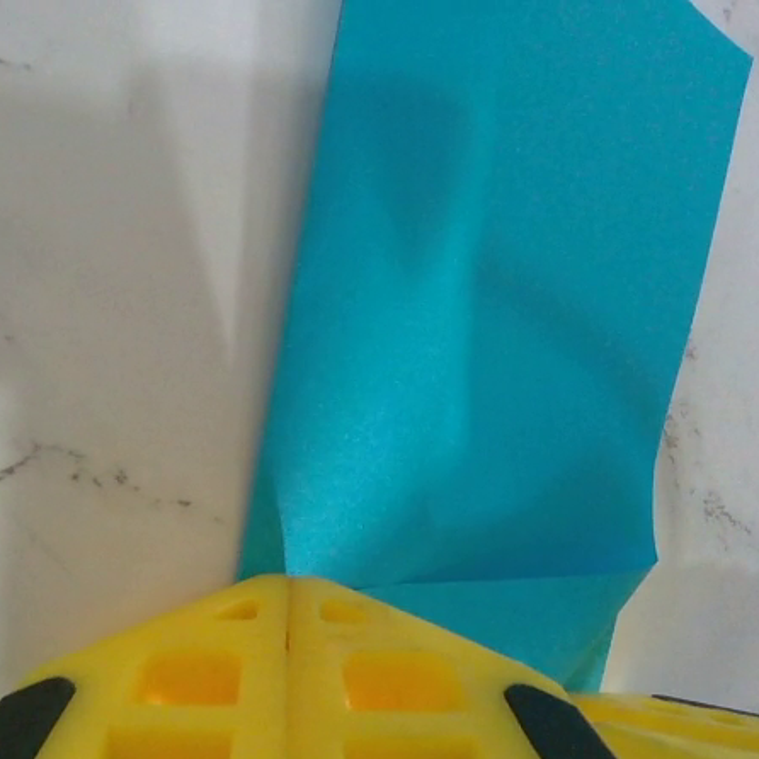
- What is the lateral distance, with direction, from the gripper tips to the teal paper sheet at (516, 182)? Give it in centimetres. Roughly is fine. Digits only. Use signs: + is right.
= 3
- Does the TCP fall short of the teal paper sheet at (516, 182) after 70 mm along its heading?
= nope
